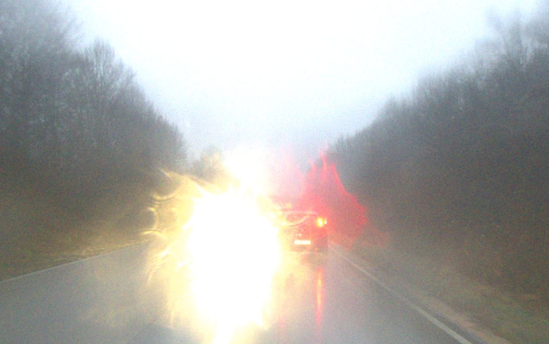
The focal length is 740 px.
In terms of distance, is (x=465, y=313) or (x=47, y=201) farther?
(x=47, y=201)

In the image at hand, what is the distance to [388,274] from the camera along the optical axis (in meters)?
18.3

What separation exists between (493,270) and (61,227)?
19.8m

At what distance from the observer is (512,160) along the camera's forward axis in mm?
26989

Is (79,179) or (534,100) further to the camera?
(79,179)

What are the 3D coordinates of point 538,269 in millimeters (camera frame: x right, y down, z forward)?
(7464, 2628, 20687)

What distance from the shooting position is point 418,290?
47.6ft

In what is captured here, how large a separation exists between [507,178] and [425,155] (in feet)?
25.2

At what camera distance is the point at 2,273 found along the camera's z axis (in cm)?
1745

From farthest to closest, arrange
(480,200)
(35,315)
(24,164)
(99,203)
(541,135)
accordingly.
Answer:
(99,203) > (480,200) > (24,164) > (541,135) > (35,315)

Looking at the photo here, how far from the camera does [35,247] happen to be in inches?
1026

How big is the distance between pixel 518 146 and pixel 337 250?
27.5 ft

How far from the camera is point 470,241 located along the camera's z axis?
29107mm

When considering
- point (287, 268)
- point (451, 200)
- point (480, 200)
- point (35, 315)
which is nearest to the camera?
point (35, 315)

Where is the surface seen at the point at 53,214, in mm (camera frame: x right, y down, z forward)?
(-10336, 1884, 34840)

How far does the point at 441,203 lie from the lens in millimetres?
35239

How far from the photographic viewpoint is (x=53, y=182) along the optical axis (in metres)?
35.4

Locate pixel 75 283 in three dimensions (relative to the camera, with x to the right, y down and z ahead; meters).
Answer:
(-4.06, 2.16, 15.13)

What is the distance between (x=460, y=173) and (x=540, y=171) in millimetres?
14273

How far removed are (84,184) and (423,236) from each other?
61.6 ft

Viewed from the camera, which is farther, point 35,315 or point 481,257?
point 481,257

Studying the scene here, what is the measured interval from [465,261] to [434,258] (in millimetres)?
3008

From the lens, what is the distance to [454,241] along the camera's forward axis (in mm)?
33235
